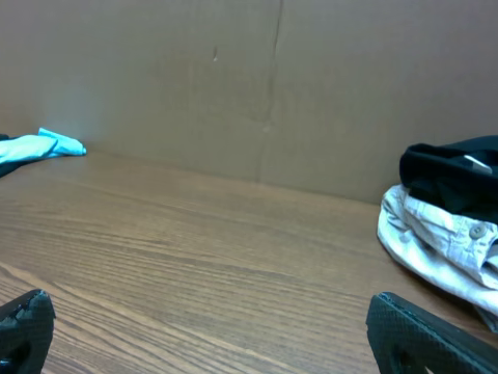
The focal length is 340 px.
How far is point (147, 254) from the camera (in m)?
0.427
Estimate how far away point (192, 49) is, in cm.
57.8
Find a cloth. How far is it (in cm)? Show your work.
Position in the image: (433, 239)
Edges: (451, 292), (492, 224)
Size in pixels = √((492 − 451)² + (292 − 224)²) = 79 px
True size ≈ 8.1 cm
Depth = focal length × true size / size in pixels = 340 × 8.1 / 79 = 34.9 cm
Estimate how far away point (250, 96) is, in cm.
58.1
